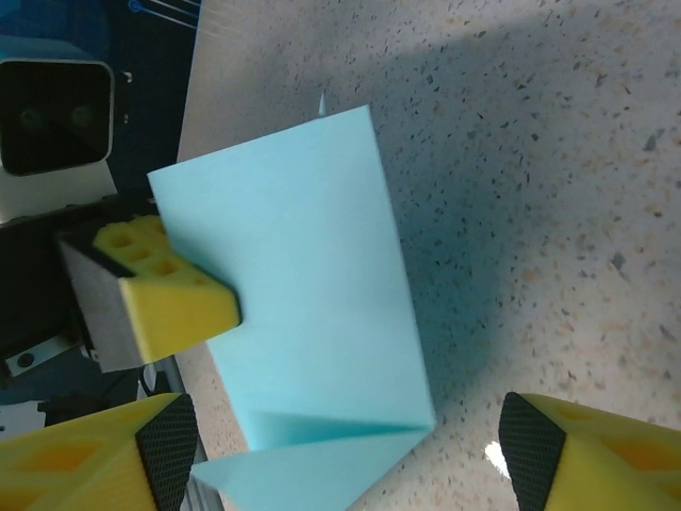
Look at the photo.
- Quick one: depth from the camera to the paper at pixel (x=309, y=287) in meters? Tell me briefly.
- It's roughly 0.132 meters from the lens.
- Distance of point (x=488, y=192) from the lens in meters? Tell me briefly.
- That's 0.149 meters.
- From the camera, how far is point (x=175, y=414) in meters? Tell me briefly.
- I'd say 0.083 meters.
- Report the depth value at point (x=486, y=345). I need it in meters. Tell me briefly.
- Looks like 0.144 meters.
